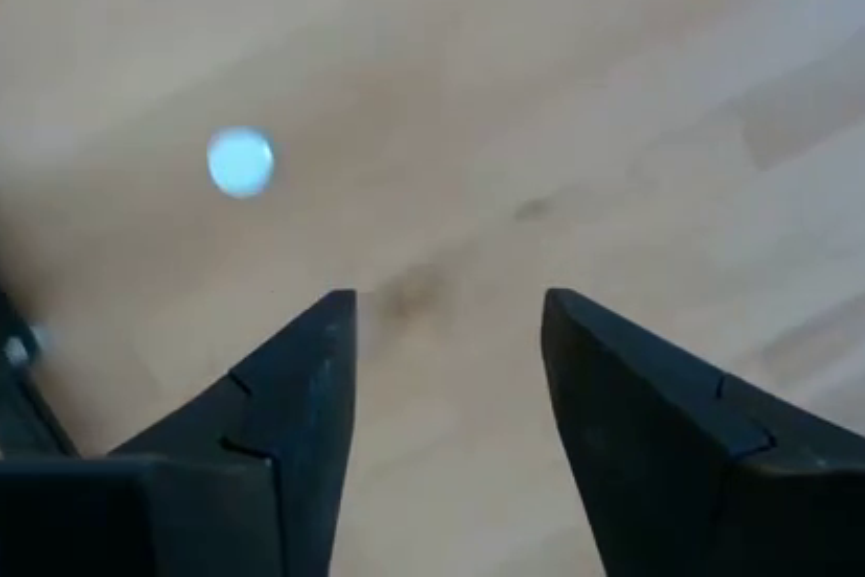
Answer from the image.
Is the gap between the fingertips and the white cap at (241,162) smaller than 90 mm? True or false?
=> False
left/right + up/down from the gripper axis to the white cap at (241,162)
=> 71 mm left and 27 mm down
